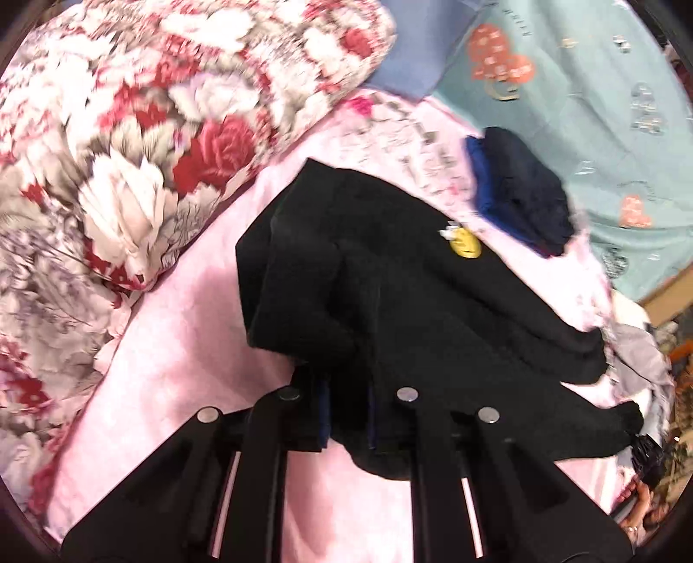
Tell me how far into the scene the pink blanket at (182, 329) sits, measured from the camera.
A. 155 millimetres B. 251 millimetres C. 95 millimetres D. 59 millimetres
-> A. 155 millimetres
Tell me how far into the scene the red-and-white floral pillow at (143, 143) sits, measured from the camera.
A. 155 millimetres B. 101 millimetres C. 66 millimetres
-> B. 101 millimetres
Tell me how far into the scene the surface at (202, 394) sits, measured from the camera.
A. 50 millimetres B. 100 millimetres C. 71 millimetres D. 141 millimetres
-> D. 141 millimetres
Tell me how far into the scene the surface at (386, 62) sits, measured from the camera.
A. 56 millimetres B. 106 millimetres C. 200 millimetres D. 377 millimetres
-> D. 377 millimetres
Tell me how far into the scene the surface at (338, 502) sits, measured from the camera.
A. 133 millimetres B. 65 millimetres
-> A. 133 millimetres
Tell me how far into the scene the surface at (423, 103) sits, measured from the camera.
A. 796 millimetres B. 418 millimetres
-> B. 418 millimetres
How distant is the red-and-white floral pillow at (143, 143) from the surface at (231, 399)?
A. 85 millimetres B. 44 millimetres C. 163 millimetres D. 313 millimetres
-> C. 163 millimetres
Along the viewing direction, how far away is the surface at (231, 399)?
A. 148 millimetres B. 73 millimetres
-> A. 148 millimetres
